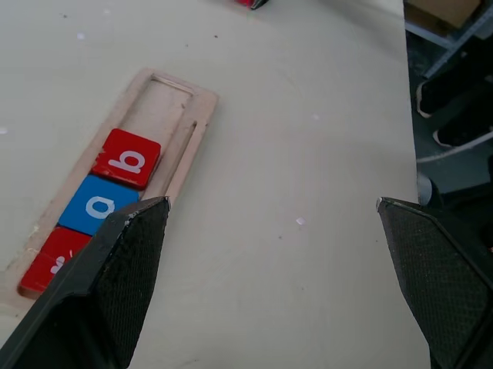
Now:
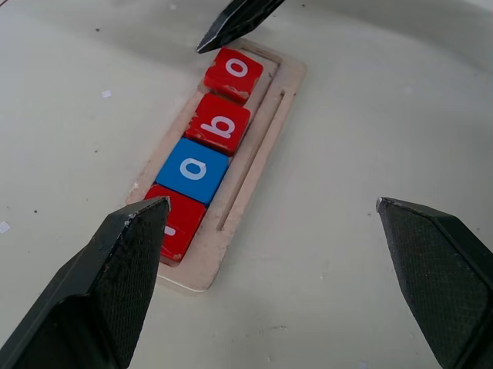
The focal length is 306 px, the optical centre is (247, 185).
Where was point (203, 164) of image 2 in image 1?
[111, 201]
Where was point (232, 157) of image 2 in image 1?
[142, 192]
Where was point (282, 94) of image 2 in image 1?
[194, 125]
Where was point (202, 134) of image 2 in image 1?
[110, 170]
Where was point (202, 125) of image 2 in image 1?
[109, 161]
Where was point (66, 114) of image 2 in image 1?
out of view
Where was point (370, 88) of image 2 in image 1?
[280, 115]
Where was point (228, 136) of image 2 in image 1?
[138, 171]
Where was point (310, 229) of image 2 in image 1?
[223, 258]
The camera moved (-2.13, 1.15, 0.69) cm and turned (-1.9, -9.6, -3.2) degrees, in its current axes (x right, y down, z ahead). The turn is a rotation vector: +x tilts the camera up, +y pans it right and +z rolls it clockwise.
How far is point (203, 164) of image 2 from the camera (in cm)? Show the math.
In image 1: (111, 201)
Lens distortion: small
With the camera's turn undone = (111, 201) rotated by (1.9, 9.6, 3.2) degrees = (168, 184)
Disparity in x = 168 - 203 = -35 px
Pixels from centre = 168 - 247 = -79 px
Depth = (focal length * move right - pixels from centre * move ahead) / disparity = (306 * (-2.13) - (-79) * 0.69) / (-35) = (-651.78 - (-54.51)) / (-35) = -597.27 / (-35) = 17.1 cm
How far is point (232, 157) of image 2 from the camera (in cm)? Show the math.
In image 1: (142, 192)
Lens distortion: small
With the camera's turn undone = (142, 192) rotated by (1.9, 9.6, 3.2) degrees = (197, 178)
Disparity in x = 197 - 232 = -35 px
Pixels from centre = 197 - 247 = -50 px
Depth = (focal length * move right - pixels from centre * move ahead) / disparity = (306 * (-2.13) - (-50) * 0.69) / (-35) = (-651.78 - (-34.5)) / (-35) = -617.28 / (-35) = 17.6 cm
